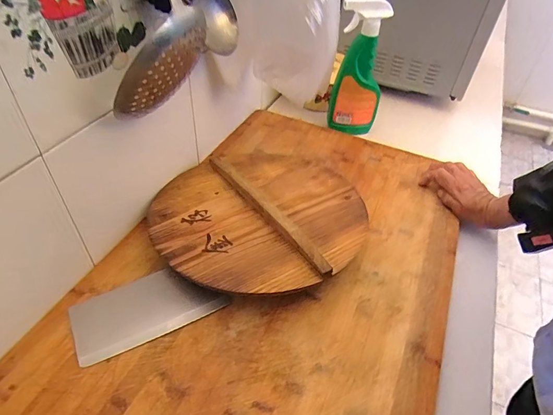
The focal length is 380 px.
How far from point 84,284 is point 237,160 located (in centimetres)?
30.1

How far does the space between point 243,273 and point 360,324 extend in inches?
6.20

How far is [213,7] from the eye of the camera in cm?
48.1

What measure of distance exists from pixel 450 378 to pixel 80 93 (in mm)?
537

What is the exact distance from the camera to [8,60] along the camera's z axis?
32.8 cm

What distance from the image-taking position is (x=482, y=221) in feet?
1.90

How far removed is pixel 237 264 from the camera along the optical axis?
45.8cm

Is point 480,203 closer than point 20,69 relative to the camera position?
No

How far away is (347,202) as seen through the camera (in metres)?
0.56

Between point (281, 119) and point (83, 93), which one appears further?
point (281, 119)

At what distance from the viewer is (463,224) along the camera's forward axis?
1.964 feet

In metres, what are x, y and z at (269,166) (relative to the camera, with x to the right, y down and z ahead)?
(-0.011, -0.071, 0.641)

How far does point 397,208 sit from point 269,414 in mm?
373

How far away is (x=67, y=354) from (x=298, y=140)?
1.676 feet

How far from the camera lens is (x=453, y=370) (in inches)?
18.20

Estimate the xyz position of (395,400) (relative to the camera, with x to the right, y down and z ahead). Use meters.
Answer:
(0.127, 0.205, 0.399)

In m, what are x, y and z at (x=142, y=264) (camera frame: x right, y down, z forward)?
(-0.182, 0.077, 0.509)

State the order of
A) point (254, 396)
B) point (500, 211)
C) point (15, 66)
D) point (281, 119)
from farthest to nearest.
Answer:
1. point (281, 119)
2. point (500, 211)
3. point (254, 396)
4. point (15, 66)

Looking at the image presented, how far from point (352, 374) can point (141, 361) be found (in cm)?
23.5

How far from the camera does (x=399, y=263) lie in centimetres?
53.1

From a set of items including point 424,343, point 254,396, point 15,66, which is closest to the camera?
point 15,66

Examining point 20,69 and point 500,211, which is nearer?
point 20,69

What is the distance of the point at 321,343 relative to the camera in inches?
17.41
